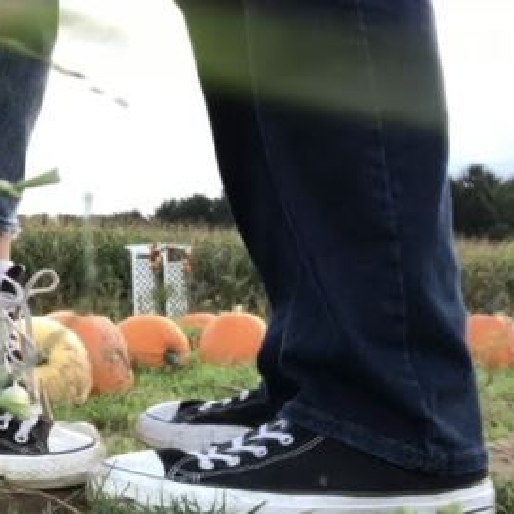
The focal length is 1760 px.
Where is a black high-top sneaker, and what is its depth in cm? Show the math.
Position in the image: (290, 480)
Edges: (97, 469), (494, 496)
Apparent span = √((494 − 97)² + (496 − 469)²) = 398 px
True span ≈ 29.7 cm
Depth = focal length × true span / apparent span = 1760 × 29.7 / 398 = 131.3 cm
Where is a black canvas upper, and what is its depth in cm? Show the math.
Position in the image: (305, 469)
Edges: (157, 454), (482, 477)
Apparent span = √((482 − 157)² + (477 − 454)²) = 326 px
True span ≈ 24.3 cm
Depth = focal length × true span / apparent span = 1760 × 24.3 / 326 = 131.2 cm
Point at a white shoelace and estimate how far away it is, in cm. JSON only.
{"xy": [0, 337], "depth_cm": 131.4}
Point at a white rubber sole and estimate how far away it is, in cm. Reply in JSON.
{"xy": [293, 507], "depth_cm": 129.8}
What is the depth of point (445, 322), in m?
1.289
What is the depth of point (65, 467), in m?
1.349
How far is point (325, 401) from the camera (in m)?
1.330
